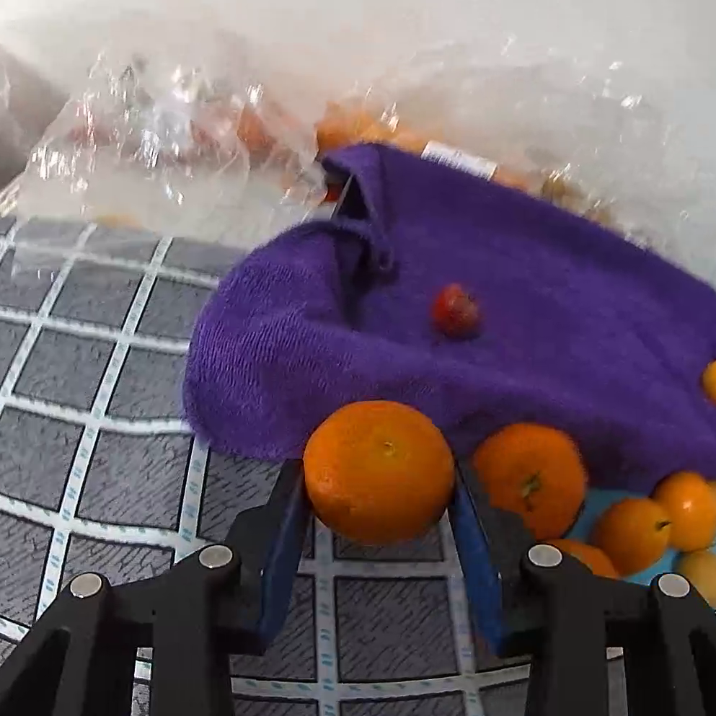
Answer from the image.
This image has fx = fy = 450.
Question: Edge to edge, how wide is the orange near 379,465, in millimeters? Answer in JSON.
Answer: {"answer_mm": 38}

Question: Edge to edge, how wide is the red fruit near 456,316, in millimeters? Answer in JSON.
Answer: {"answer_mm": 25}

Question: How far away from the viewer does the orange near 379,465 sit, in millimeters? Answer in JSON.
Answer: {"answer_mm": 103}

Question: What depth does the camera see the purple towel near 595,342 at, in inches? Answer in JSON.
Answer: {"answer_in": 9.6}

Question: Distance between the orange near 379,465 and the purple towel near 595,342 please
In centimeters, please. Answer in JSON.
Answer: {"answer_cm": 19.4}

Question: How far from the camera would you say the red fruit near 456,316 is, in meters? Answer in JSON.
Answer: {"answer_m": 0.198}

